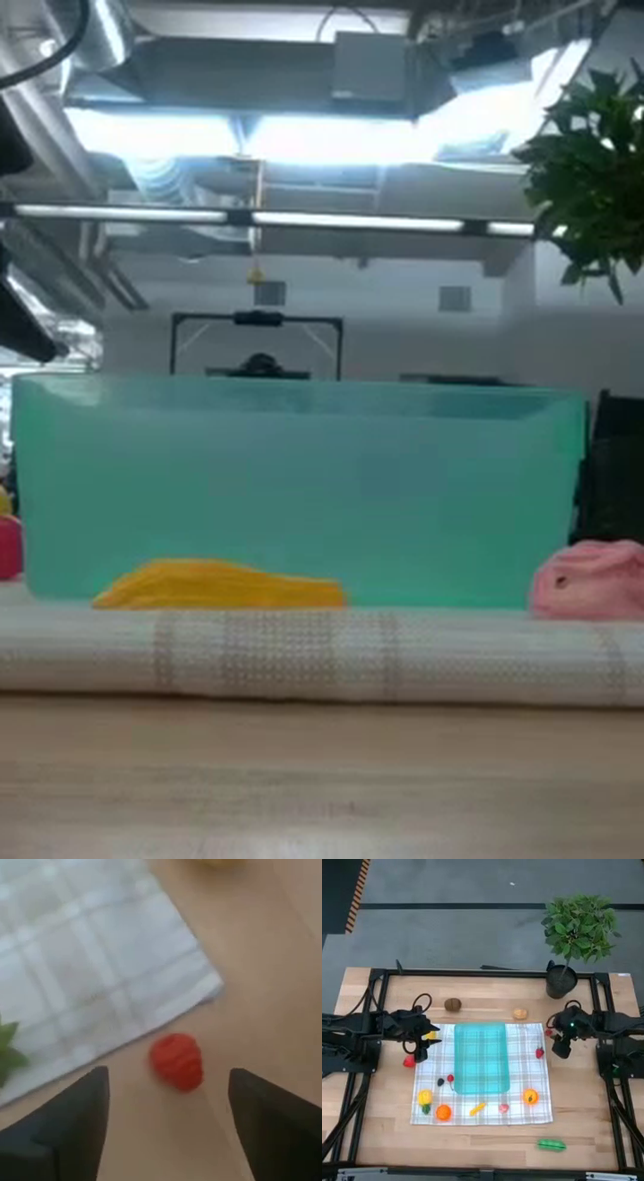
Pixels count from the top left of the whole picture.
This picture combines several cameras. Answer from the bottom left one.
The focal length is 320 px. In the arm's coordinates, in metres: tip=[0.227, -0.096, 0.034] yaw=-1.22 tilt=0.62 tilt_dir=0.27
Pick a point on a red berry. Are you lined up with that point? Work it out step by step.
Red berry: at (175, 1061)
Spot straight below the gripper: (154, 1100)
Error right in the picture ≈ 0.009 m
Error up in the picture ≈ 0.016 m
Picture right, in the arm's axes = (cos(yaw), sin(yaw)) = (cos(-1.22), sin(-1.22)) = (0.344, -0.939)
Picture up, in the arm's axes = (-sin(yaw), cos(yaw)) = (0.939, 0.344)
Move = error right × picture right + error up × picture up = 0.009 × (0.344, -0.939) + 0.016 × (0.939, 0.344) = (0.018, -0.003) m
New position = tip + move = (0.227, -0.096) + (0.018, -0.003) = (0.245, -0.099) m
Length of the move = √(0.018² + (-0.003)²) = 0.018 m
Lined up (within 0.02 m)? 0.018 < 0.02, so yes
